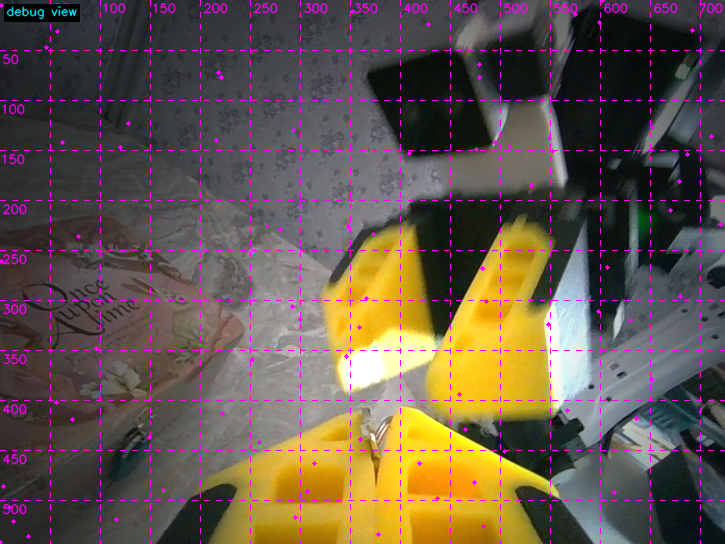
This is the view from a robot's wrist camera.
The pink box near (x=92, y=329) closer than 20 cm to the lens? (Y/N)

N

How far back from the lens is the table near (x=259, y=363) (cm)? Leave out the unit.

49.0

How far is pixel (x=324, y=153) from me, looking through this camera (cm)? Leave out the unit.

73.8

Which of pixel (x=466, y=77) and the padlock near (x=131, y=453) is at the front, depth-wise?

pixel (x=466, y=77)

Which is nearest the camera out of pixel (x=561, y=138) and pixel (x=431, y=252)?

pixel (x=431, y=252)

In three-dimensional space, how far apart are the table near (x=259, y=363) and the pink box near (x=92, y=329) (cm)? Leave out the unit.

20.3

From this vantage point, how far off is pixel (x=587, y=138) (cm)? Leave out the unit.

20.3

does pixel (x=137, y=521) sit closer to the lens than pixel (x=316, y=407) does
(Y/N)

Y

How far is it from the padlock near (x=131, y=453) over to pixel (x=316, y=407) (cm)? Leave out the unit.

21.2

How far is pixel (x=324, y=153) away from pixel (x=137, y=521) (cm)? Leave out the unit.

57.5

